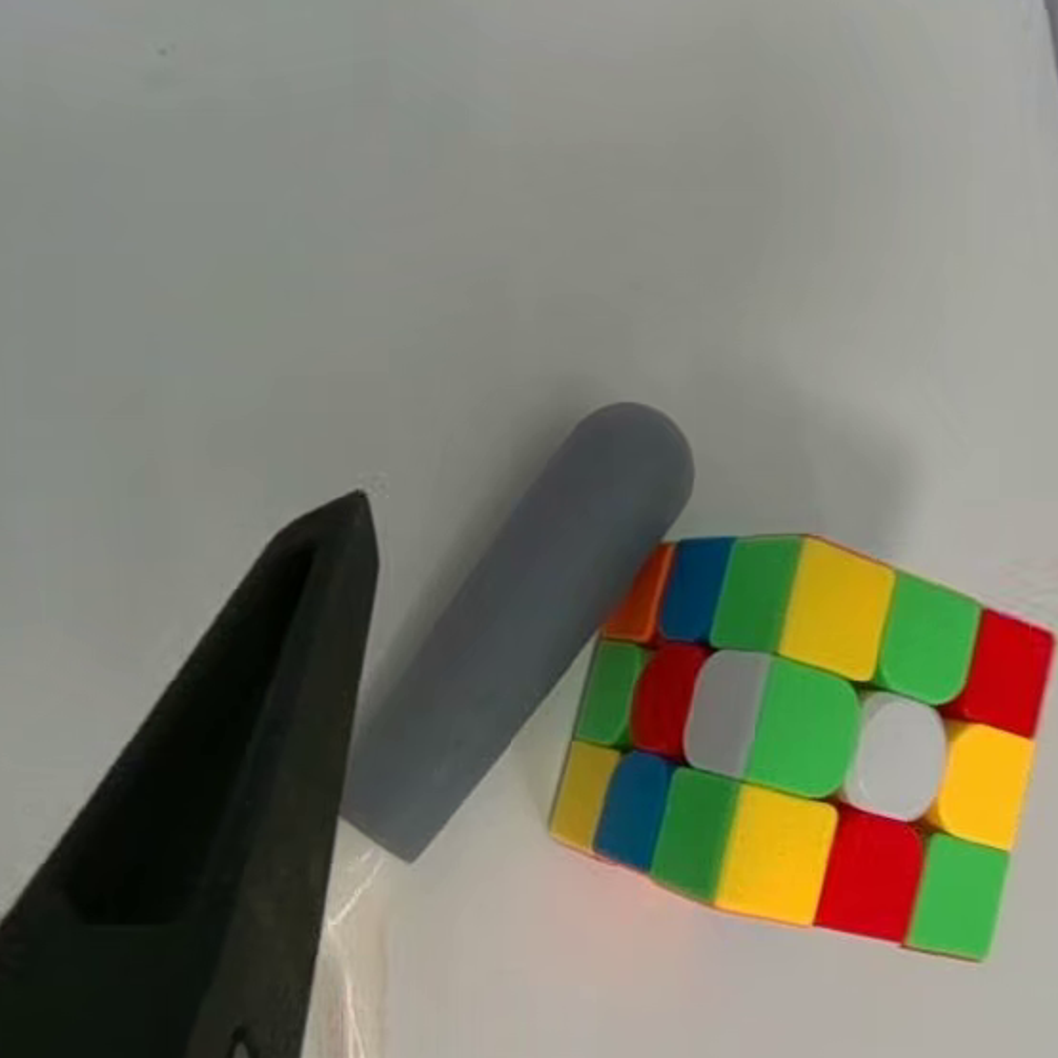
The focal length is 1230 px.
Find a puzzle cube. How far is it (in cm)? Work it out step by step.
Pixel: (807, 723)
Edge pixels: (762, 917), (850, 552)
Apparent span = √((850 − 762)² + (917 − 552)²) = 375 px
Real span ≈ 5.6 cm
Distance from the camera = focal length × real span / apparent span = 1230 × 5.6 / 375 = 18.4 cm
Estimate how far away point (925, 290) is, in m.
0.269
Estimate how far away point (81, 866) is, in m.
0.080
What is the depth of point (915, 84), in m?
0.268
